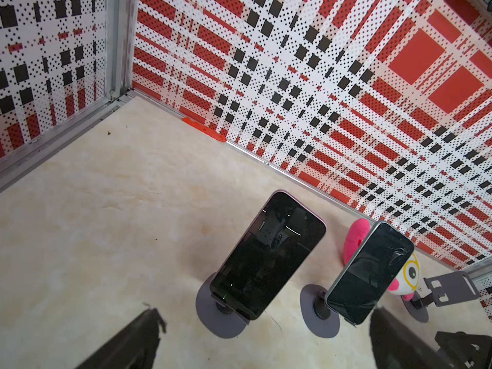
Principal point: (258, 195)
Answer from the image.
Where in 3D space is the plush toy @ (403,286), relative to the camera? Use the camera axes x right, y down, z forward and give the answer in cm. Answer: (29.1, 17.7, 46.6)
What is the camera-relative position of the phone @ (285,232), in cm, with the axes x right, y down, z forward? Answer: (2.3, 3.8, 24.4)
